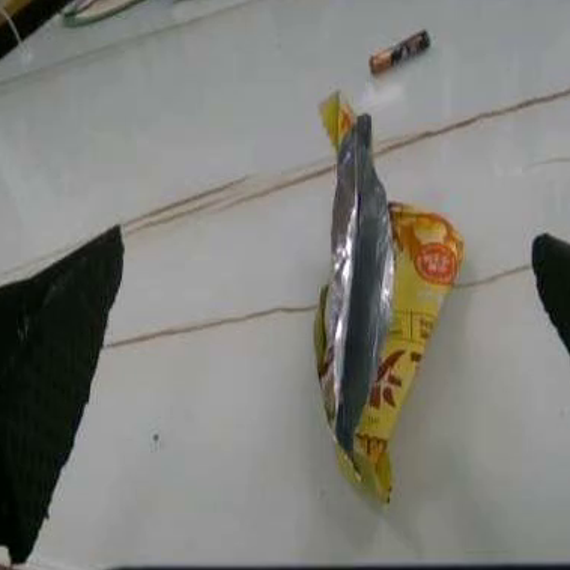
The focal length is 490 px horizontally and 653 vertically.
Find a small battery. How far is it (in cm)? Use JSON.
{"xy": [417, 44], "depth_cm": 32.8}
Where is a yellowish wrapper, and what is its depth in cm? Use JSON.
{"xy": [426, 242], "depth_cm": 19.2}
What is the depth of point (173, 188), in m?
0.318
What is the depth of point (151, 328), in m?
0.238
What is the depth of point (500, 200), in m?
0.219
